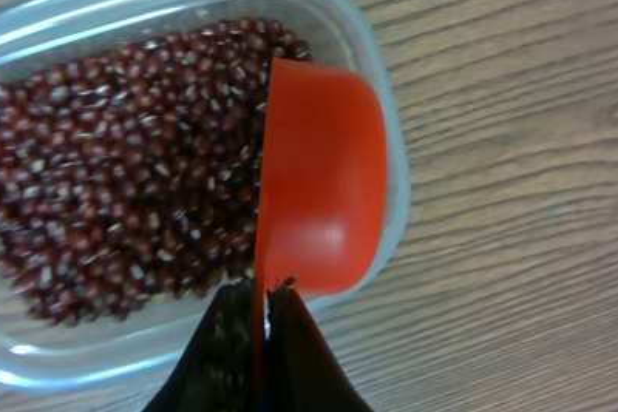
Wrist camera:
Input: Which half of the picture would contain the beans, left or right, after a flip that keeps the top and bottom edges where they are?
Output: right
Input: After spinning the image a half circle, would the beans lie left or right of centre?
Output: right
